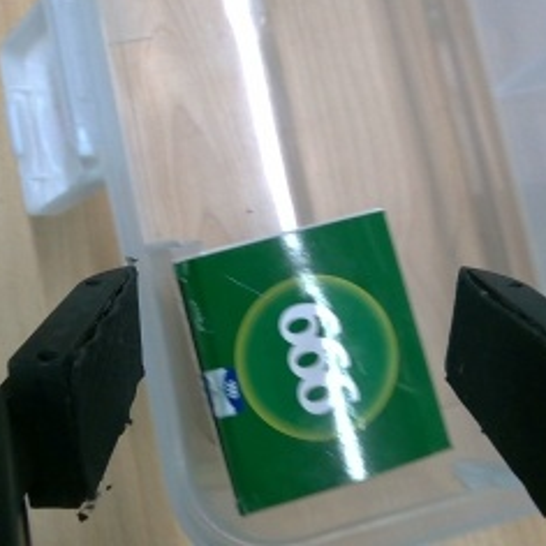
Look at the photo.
Would you mind estimating how wide the green box at x=318, y=385 is?
Answer:
0.073 meters
